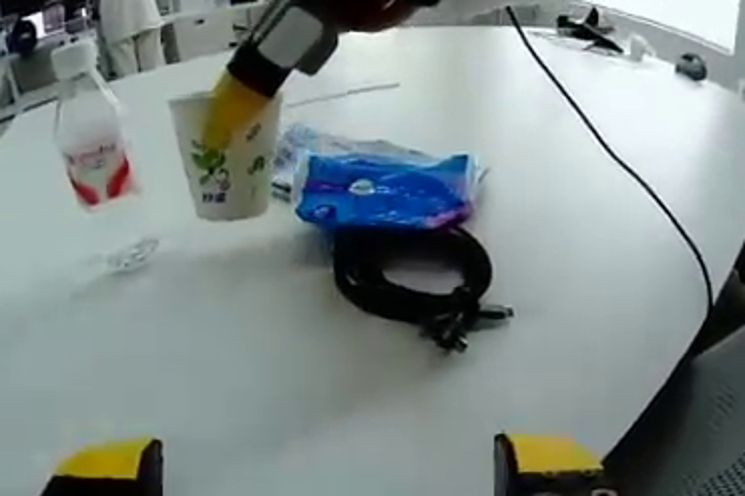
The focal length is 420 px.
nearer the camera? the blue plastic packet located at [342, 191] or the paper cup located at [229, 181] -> The paper cup
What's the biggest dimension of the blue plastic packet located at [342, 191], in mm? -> About 131 millimetres
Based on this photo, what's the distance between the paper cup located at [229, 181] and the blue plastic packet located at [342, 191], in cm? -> About 10.0 centimetres
